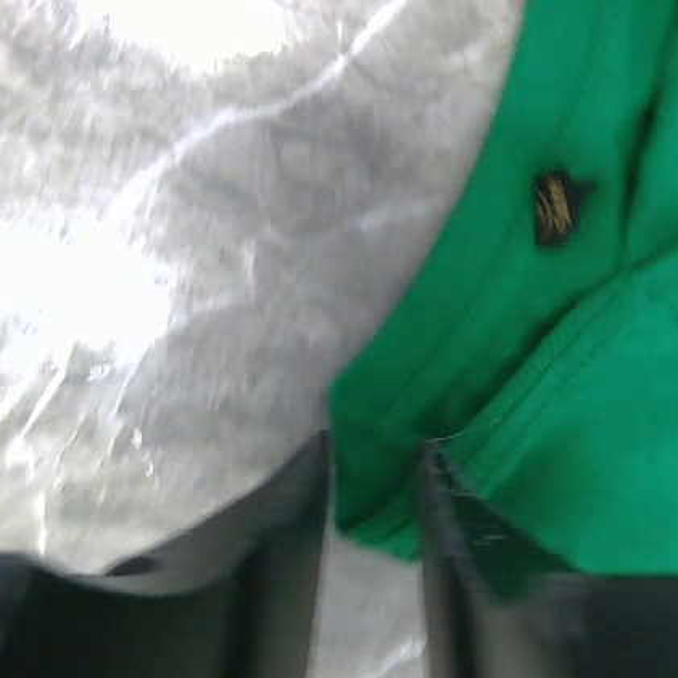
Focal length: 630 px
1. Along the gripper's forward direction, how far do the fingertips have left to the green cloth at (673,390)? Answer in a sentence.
Projected onto the approach axis, the distance from the fingertips to the green cloth at (673,390) comes to 0.019 meters.
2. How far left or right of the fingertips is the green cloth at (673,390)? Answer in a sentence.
Seen from the wrist camera, the green cloth at (673,390) is offset from the fingertips by 0.076 meters right.
